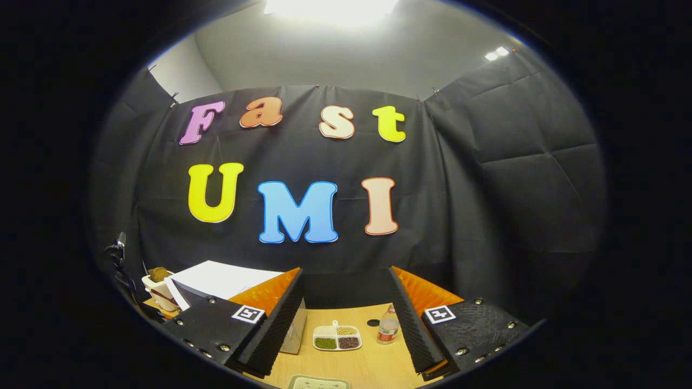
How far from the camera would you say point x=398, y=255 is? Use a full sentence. From where the picture was taken, point x=398, y=255 is about 30.5 inches away.
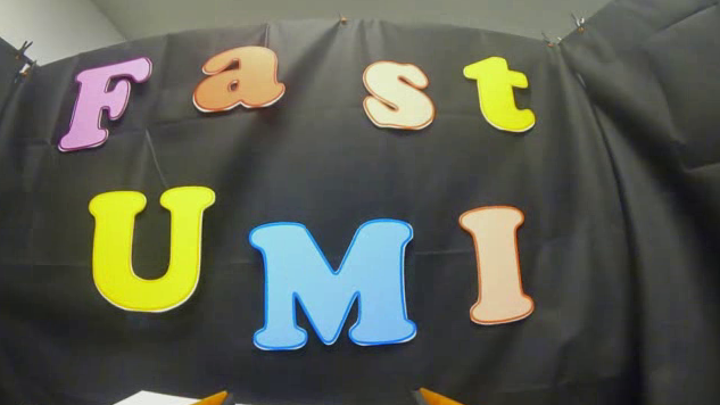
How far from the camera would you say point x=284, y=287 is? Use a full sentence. From where the picture was taken, point x=284, y=287 is about 28.1 inches away.
